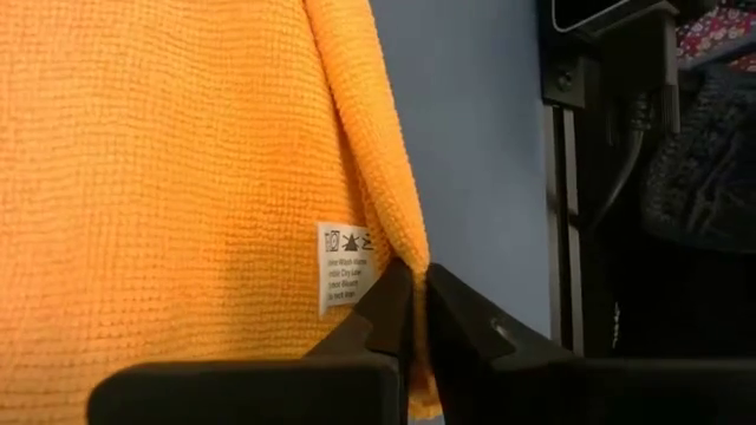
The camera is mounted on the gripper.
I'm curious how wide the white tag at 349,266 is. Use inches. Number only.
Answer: 0.6
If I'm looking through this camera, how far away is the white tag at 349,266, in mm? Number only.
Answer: 105
